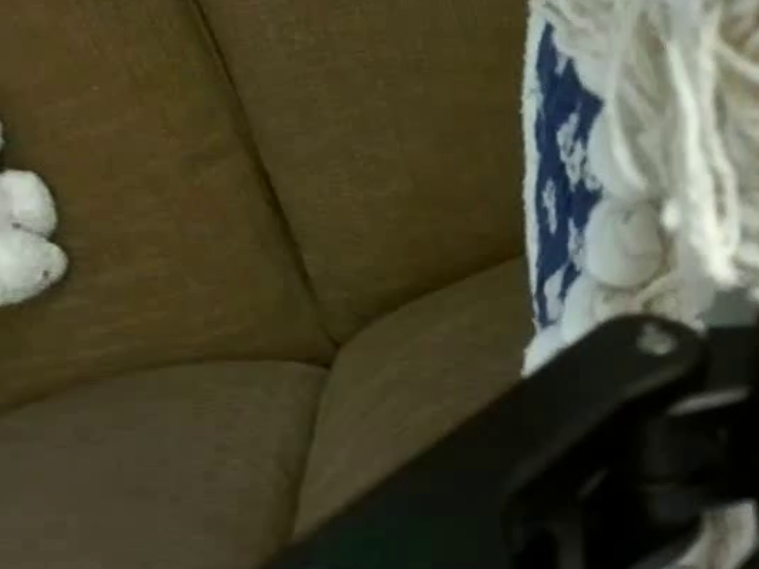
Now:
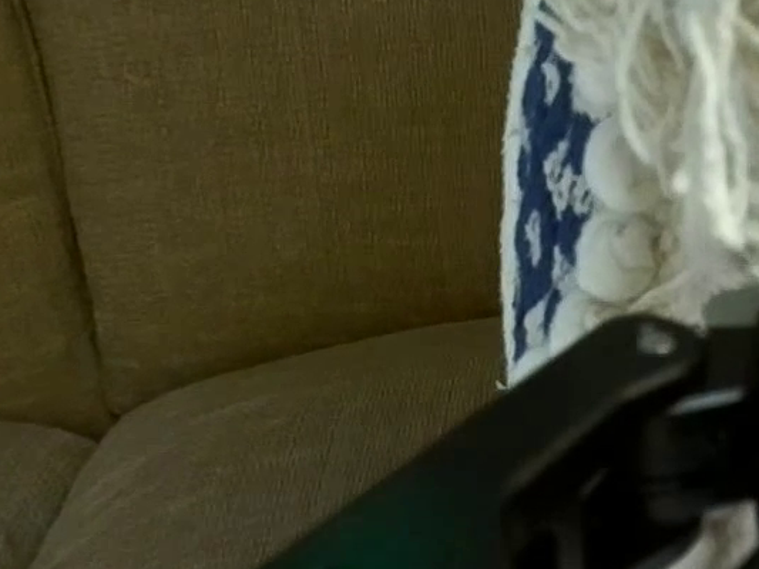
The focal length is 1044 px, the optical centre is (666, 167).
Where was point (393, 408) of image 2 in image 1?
hidden
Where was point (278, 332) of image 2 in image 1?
[469, 250]
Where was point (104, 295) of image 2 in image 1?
[308, 239]
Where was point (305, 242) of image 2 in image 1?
[480, 165]
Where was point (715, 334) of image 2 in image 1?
on the gripper
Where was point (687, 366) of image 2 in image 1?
on the gripper
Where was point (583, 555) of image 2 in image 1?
on the gripper
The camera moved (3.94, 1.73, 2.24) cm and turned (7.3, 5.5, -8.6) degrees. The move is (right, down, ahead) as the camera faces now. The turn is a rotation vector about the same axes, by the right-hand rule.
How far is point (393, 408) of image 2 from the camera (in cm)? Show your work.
Same point in image 1: hidden, so can't triangulate
Estimated depth ≈ 69.7 cm
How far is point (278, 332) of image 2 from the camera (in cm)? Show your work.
Same point in image 1: (469, 250)
Lens distortion: small
With the camera's turn undone = (469, 250) rotated by (-7.3, -5.5, 8.6) degrees = (338, 350)
Disparity in x = 338 − 278 = 60 px
Pixels from centre = 338 − 666 = -328 px
Depth = (focal length × move right − pixels from centre × move ahead) ÷ disparity = (1044 × 3.94 − (-328) × 2.24) ÷ 60 = (4113.36 − (-734.72)) ÷ 60 = 4848.08 ÷ 60 = 80.8 cm
